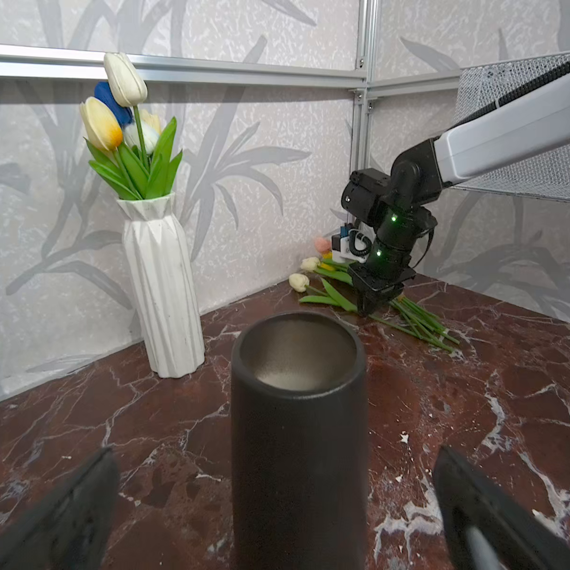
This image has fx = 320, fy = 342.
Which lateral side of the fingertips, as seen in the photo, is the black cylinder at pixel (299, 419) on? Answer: Right
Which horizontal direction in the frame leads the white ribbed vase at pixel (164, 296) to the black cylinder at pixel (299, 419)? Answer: Right
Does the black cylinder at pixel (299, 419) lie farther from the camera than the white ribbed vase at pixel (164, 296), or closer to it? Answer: Closer
